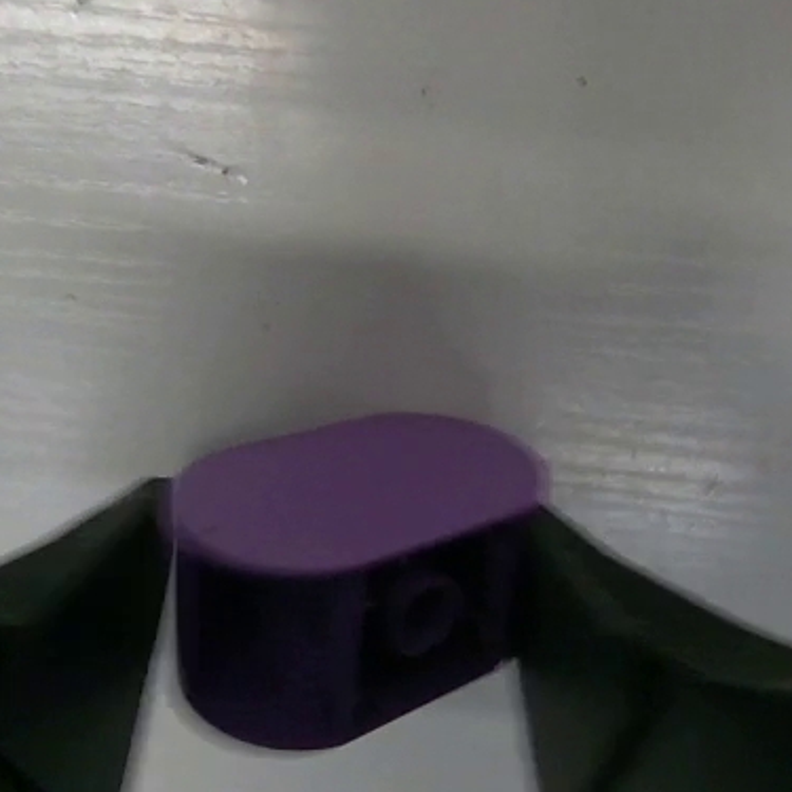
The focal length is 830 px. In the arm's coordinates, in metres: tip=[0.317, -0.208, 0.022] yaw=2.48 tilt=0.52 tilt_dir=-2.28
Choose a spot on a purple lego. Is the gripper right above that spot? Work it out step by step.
Purple lego: pixel (351, 520)
Where the gripper would land: (333, 503)
Offset right in the image ~ 0.003 m
Offset up in the image ~ 0.012 m, ignoring height (the point only appears below the landing spot because of the viewpoint)
Image right, in the arm's axes = (cos(yaw), sin(yaw)) = (cos(2.48), sin(2.48)) = (-0.789, 0.614)
Image up, in the arm's axes = (-sin(yaw), cos(yaw)) = (-0.614, -0.789)
Move = offset right * image right + offset up * image up = 0.003 * (-0.789, 0.614) + 0.012 * (-0.614, -0.789) = (-0.010, -0.008) m
Goal = tip + move = (0.317, -0.208) + (-0.010, -0.008) = (0.307, -0.216) m
Distance to move = sqrt((-0.010)**2 + (-0.008)**2) = 0.013 m
Lined up (within 0.02 m)? 0.013 < 0.02, so yes
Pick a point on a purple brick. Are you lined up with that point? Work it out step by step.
Purple brick: pixel (347, 573)
Where the gripper would land: (333, 503)
Offset right in the image ~ 0.002 m
Offset up in the image ~ 0.010 m, ignoring height (the point only appears below the landing spot because of the viewpoint)
Image right, in the arm's axes = (cos(yaw), sin(yaw)) = (cos(2.48), sin(2.48)) = (-0.789, 0.614)
Image up, in the arm's axes = (-sin(yaw), cos(yaw)) = (-0.614, -0.789)
Move = offset right * image right + offset up * image up = 0.002 * (-0.789, 0.614) + 0.010 * (-0.614, -0.789) = (-0.008, -0.007) m
Goal = tip + move = (0.317, -0.208) + (-0.008, -0.007) = (0.309, -0.215) m
Distance to move = sqrt((-0.008)**2 + (-0.007)**2) = 0.011 m
Lined up (within 0.02 m)? 0.011 < 0.02, so yes
